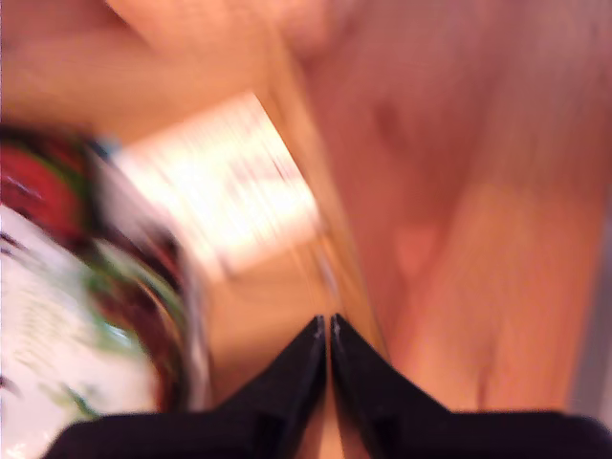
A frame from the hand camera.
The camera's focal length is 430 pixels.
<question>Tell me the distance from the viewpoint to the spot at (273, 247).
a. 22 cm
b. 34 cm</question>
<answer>a.</answer>
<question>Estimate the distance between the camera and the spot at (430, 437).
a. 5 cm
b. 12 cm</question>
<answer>a.</answer>
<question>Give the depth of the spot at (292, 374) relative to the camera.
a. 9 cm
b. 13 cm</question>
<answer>a.</answer>
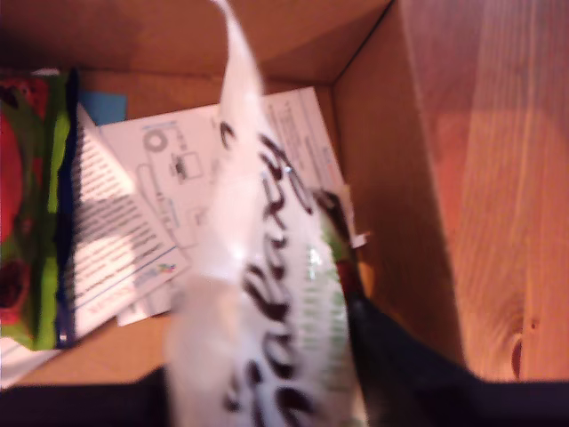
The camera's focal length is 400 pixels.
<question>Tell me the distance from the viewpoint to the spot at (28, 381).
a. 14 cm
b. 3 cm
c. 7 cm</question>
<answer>a.</answer>
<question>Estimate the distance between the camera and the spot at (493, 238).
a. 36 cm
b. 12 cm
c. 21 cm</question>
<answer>c.</answer>
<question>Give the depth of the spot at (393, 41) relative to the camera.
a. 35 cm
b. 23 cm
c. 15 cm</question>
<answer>c.</answer>
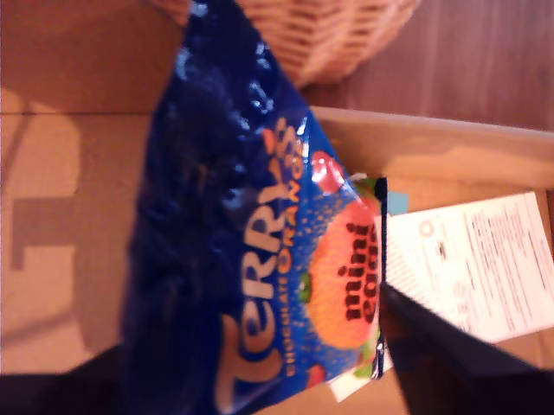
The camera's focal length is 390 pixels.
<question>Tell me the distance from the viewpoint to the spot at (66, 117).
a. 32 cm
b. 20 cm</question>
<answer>b.</answer>
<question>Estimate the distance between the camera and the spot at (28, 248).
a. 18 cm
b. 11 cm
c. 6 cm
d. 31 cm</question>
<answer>a.</answer>
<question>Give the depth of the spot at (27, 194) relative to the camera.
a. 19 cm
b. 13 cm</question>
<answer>a.</answer>
